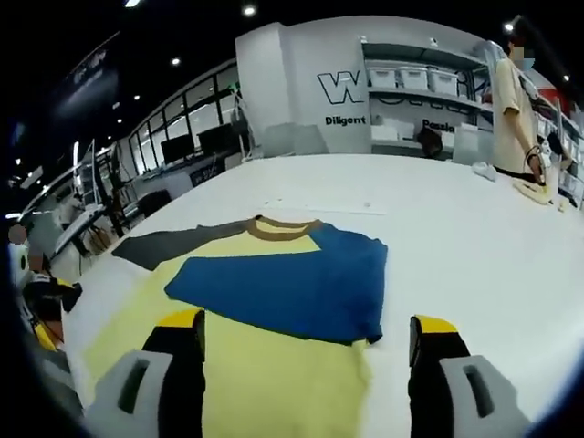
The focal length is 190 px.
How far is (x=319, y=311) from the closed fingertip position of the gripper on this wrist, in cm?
5.7

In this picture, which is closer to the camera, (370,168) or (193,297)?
(193,297)

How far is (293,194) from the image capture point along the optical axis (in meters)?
0.475

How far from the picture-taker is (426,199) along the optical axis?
1.231 ft

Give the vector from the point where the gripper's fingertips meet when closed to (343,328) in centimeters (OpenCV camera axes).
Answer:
(2.5, 3.6, 2.8)

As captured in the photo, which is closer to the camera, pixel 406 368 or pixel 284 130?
pixel 406 368

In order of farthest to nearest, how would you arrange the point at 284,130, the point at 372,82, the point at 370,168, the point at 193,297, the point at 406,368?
1. the point at 284,130
2. the point at 372,82
3. the point at 370,168
4. the point at 193,297
5. the point at 406,368

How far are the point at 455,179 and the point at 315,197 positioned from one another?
1.640 ft

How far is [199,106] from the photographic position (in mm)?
2968

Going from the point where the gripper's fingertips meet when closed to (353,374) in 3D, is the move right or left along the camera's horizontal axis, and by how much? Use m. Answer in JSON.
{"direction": "right", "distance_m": 0.030}

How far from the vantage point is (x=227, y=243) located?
311mm

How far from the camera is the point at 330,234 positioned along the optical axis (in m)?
0.292

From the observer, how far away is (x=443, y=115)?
163.4cm

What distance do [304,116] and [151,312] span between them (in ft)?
8.660

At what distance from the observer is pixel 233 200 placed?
507 millimetres

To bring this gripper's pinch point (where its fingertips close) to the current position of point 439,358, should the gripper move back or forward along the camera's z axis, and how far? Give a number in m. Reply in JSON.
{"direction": "back", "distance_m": 0.076}

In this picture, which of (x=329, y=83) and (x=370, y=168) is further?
(x=329, y=83)

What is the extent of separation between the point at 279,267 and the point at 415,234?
0.218 m

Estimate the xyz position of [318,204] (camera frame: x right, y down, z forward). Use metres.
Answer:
(0.031, -0.051, 0.408)

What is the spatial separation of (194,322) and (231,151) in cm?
259.4

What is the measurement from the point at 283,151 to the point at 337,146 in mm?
800

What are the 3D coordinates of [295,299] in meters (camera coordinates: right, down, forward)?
(-0.009, 0.076, 0.195)

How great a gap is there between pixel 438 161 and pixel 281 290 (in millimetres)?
897

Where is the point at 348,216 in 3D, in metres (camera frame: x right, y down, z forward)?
(0.082, -0.022, 0.347)

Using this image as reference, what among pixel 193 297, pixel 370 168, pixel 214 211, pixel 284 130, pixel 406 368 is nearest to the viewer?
pixel 406 368

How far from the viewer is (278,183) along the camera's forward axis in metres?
0.578

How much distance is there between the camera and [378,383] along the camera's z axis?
109 mm
